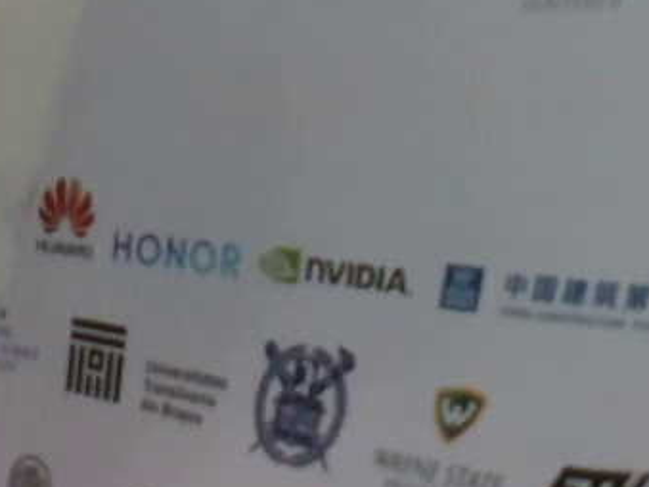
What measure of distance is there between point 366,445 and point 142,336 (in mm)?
52

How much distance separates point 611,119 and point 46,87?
106 mm

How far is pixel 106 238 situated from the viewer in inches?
7.58

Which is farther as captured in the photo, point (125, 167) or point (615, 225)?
point (125, 167)

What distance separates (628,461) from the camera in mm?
132

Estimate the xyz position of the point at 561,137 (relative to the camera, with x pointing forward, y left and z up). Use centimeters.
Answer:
(13.8, -2.8, 1.3)

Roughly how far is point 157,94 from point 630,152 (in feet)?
0.273

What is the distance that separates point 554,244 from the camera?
137 millimetres

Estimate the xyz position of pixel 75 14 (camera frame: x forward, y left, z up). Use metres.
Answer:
(0.197, 0.043, 0.039)

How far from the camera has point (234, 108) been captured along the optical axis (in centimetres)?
17.6

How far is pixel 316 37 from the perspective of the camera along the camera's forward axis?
0.169 m

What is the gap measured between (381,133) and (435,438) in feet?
0.130

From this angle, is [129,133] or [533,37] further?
[129,133]

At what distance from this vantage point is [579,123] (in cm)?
13.6

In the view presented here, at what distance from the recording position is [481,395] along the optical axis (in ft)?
0.466

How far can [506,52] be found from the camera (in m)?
0.153

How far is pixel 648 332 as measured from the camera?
13.0cm

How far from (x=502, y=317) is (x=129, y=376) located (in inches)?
2.88

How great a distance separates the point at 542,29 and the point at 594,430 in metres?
0.051

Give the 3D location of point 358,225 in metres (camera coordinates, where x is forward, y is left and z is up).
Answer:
(0.154, -0.005, 0.002)

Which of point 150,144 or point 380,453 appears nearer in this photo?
point 380,453
